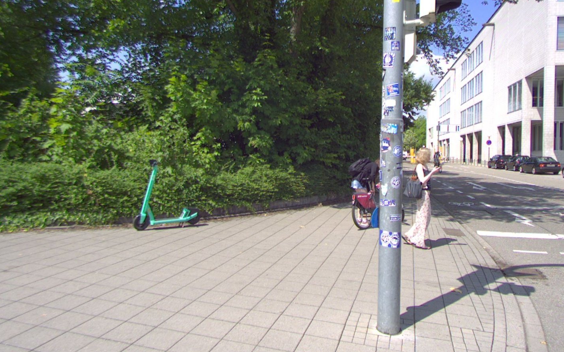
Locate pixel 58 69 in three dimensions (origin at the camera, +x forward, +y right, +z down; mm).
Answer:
(12452, -6823, -3152)

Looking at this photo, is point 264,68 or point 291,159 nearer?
point 264,68

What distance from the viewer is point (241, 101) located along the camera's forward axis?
964cm

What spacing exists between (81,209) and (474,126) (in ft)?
205

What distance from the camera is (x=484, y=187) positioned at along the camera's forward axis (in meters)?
17.3

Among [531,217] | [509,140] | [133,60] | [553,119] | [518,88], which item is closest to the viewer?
[531,217]

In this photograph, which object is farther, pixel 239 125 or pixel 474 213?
pixel 474 213

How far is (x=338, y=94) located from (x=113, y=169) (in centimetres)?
931

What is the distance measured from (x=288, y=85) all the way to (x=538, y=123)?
41.5 metres

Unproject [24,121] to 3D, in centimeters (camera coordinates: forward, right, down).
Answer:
(796, -496, -103)

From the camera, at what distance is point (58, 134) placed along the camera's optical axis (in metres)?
8.04

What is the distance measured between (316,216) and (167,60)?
5388mm

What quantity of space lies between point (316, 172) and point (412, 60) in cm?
734

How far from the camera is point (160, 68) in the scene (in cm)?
1127

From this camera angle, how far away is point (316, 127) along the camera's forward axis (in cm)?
1063

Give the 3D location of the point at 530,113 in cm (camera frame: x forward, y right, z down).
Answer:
(3750, 2486, -598)

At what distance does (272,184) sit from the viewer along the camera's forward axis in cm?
928

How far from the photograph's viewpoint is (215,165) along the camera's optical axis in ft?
30.9

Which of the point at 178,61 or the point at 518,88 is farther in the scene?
the point at 518,88

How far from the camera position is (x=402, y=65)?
325cm

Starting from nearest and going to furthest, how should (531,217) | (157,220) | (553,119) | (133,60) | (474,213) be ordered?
1. (157,220)
2. (531,217)
3. (474,213)
4. (133,60)
5. (553,119)

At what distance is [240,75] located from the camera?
1009 cm

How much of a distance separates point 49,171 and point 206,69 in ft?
14.0
